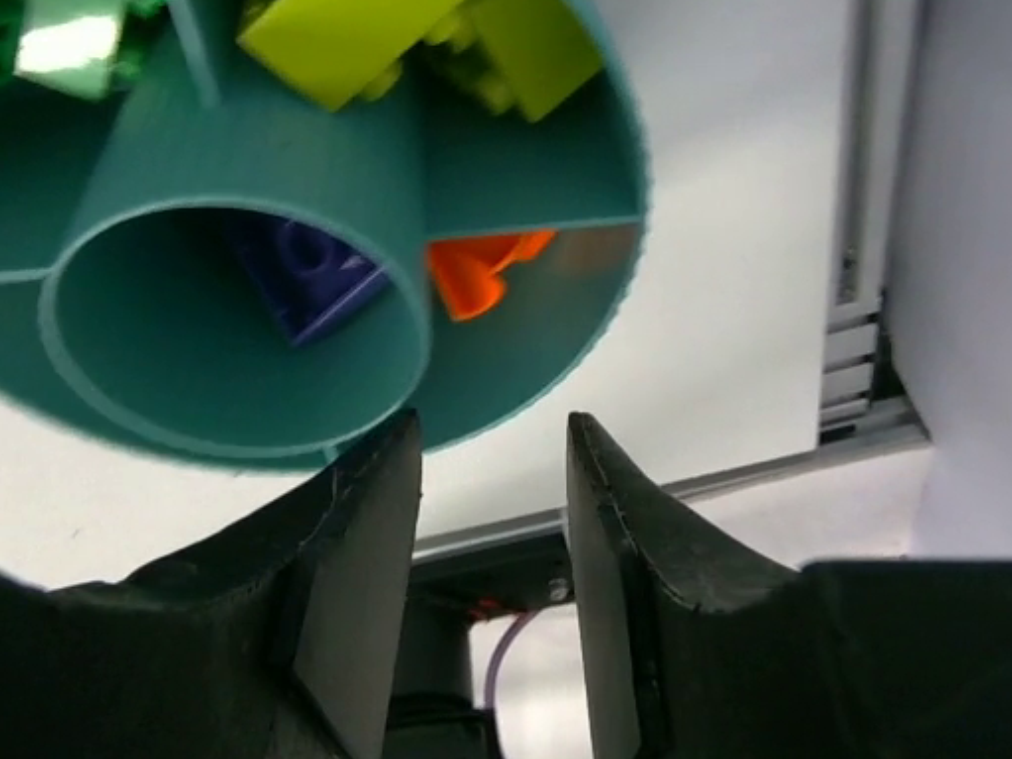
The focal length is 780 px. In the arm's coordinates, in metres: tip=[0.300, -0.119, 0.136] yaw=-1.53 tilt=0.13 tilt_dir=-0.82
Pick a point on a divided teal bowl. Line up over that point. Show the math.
Divided teal bowl: at (38, 246)
Where the gripper would land: (476, 247)
Gap right in the image ≈ -0.086 m
Gap up in the image ≈ 0.025 m
Image right, in the arm's axes = (cos(yaw), sin(yaw)) = (cos(-1.53), sin(-1.53)) = (0.041, -0.999)
Image up, in the arm's axes = (-sin(yaw), cos(yaw)) = (0.999, 0.041)
Move = gap right × image right + gap up × image up = -0.086 × (0.041, -0.999) + 0.025 × (0.999, 0.041) = (0.021, 0.087) m
Goal = tip + move = (0.300, -0.119) + (0.021, 0.087) = (0.321, -0.032) m
Distance to move = √(0.021² + 0.087²) = 0.089 m
Lined up already (within 0.02 m)? 0.089 ≥ 0.02, so no
